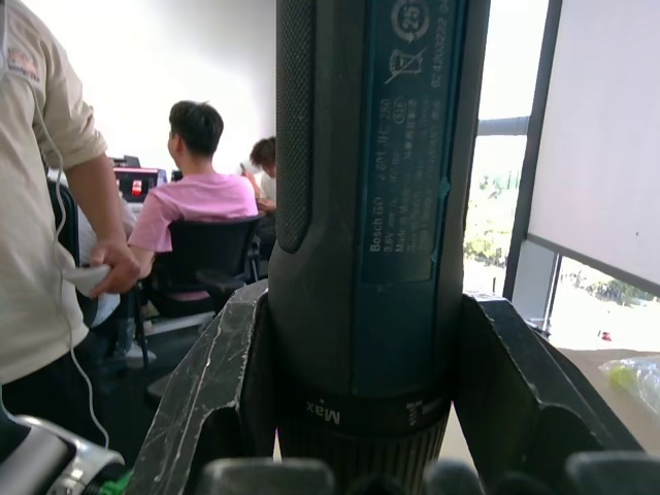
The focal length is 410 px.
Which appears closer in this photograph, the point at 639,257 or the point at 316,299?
the point at 316,299

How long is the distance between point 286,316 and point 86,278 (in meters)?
0.78

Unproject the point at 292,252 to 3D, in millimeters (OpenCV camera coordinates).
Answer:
(-6, 1, 68)

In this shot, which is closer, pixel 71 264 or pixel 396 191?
pixel 396 191

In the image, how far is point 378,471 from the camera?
0.251ft

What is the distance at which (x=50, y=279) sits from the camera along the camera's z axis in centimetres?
69.6

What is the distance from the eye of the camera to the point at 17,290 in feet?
2.12

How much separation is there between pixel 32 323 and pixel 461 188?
0.82m

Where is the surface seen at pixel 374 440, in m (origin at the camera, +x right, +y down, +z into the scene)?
(0.008, 0.036, 0.074)

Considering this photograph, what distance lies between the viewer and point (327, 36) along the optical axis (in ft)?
0.19

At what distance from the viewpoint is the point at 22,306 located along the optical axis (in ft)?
2.17

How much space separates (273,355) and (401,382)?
25 mm

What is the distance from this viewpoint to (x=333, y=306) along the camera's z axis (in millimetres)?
67

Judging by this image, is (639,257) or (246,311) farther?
(639,257)

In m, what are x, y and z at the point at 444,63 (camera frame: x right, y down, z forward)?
(0.017, -0.027, 0.060)

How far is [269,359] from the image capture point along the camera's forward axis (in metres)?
0.08

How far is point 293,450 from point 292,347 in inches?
1.00

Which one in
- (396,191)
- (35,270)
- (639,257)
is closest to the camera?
(396,191)

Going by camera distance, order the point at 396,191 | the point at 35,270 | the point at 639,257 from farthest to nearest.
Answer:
the point at 639,257 → the point at 35,270 → the point at 396,191

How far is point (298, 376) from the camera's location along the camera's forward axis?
0.07 m

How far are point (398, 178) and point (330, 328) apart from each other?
0.03 meters

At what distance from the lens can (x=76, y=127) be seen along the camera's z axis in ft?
2.41

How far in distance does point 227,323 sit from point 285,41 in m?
0.05
